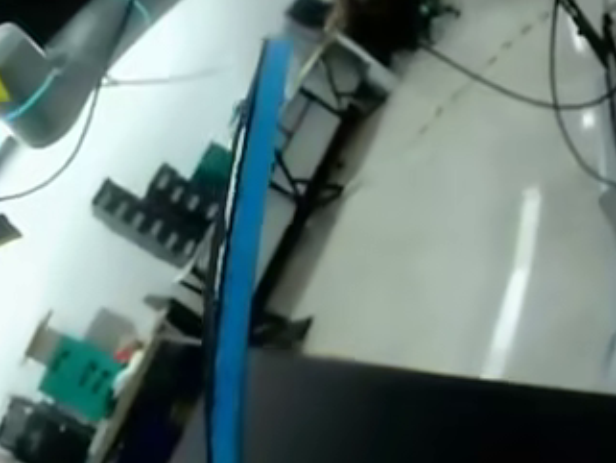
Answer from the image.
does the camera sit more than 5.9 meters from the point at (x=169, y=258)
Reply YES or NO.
NO.

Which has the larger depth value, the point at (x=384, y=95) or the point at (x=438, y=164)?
The point at (x=384, y=95).

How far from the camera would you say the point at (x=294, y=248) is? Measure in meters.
Approx. 3.34 meters.

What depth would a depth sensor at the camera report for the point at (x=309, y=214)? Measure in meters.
Approx. 3.48 meters.

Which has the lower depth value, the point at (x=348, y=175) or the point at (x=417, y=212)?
The point at (x=417, y=212).

